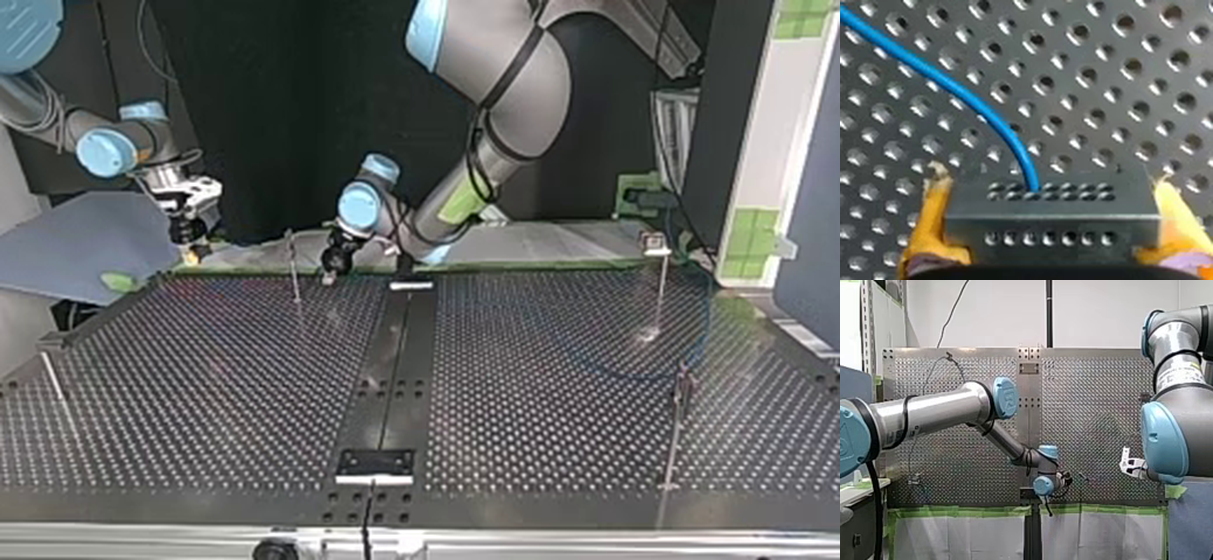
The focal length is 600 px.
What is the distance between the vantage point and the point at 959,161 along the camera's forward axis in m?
0.29

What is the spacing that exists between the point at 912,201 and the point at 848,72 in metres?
0.07

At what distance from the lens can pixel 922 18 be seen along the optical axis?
268 millimetres

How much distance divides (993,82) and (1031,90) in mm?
18

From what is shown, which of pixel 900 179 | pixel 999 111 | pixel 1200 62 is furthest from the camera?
pixel 900 179

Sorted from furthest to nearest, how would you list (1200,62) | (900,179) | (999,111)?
(900,179)
(999,111)
(1200,62)

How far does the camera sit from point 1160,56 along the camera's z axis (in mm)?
257

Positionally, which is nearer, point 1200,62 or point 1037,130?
point 1200,62

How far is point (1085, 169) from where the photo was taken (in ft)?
0.93

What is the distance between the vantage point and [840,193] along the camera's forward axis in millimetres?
312

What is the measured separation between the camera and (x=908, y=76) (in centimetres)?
28.0

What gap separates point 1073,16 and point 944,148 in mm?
90

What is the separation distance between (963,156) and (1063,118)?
0.05 m

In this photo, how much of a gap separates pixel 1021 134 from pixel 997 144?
0.043ft

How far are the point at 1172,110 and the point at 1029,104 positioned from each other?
6.6cm

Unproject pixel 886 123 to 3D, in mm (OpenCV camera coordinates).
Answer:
(-68, -8, 292)

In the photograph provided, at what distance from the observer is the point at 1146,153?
0.909 feet

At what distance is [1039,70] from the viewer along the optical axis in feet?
0.88

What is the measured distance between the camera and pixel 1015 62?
27.3 centimetres

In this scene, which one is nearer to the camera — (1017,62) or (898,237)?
(1017,62)

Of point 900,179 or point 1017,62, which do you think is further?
point 900,179

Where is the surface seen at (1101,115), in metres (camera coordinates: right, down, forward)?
(0.035, -0.011, 0.277)

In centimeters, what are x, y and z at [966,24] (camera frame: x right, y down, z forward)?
(-2.7, -5.2, 26.6)
